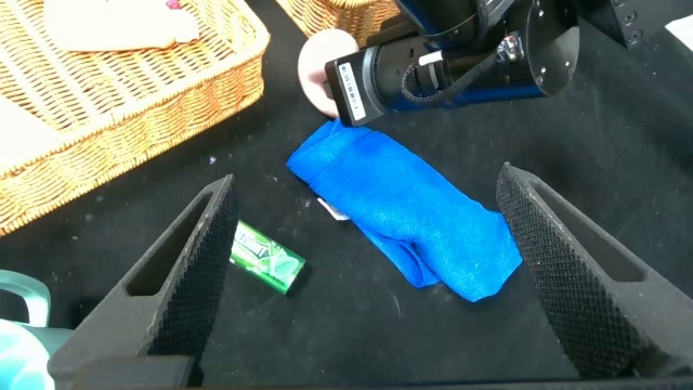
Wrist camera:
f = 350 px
From the image, the width of the blue towel is estimated at 8cm.
The longest side of the blue towel is approximately 20cm.
The distance between the lens and the blue towel is 27cm.
Between the green packet @ (261,256) and the blue towel @ (444,238), the distance is 14cm.
